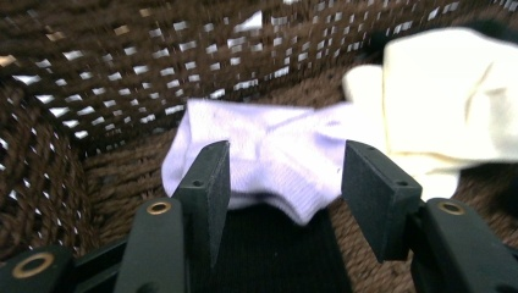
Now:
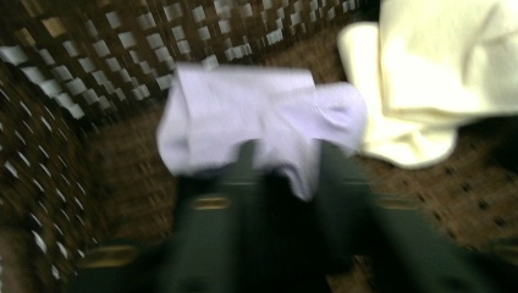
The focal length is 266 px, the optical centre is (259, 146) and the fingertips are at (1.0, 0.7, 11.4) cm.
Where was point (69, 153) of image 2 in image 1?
[71, 179]
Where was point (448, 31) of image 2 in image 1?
[450, 79]
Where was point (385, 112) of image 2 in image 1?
[389, 152]
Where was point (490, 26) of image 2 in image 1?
[489, 78]
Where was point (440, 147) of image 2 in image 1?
[444, 188]
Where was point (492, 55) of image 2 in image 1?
[493, 104]
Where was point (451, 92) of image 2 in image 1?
[453, 136]
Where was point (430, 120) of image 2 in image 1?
[433, 162]
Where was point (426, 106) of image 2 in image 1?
[429, 151]
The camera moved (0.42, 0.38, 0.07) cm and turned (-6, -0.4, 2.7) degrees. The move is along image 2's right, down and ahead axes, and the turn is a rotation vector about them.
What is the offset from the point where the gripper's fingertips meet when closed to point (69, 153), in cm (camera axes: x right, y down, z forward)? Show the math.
Same point in image 1: (71, 179)
Lens distortion: small
Without the rotation = (71, 179) rotated by (6, 0.4, -2.7) degrees = (77, 160)
Shift in x = 77 − 69 = 8 px, too small to triangulate
Depth by eye ≈ 14.1 cm
Right of the camera = (x − centre x) × depth / focal length = (69 − 259) × 14.1 / 266 = -10.1 cm
Down from the camera = (y − centre y) × depth / focal length = (153 − 146) × 14.1 / 266 = 0.4 cm
From the fingertips = (right, down, depth) − fingertips = (-10.1, 0.4, 14.1) − (1.0, 0.7, 11.4) = (-11.1, -0.3, 2.7) cm
If I closed now, would that point be between the fingertips? no
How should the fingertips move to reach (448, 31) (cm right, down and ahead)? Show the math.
Same point in image 1: (450, 79)
Lens distortion: small
Without the rotation = (450, 79) rotated by (6, 0.4, -2.7) degrees = (455, 39)
Shift in y = 39 − 31 = 8 px, too small to triangulate
Depth by eye ≈ 14.3 cm
Right of the camera ≈ 10.3 cm
Down from the camera ≈ -6.3 cm
From the fingertips = (right, down, depth) − fingertips = (10.3, -6.3, 14.3) − (1.0, 0.7, 11.4) = (9.3, -7.0, 2.9) cm
If I closed now, would that point be between the fingertips? no
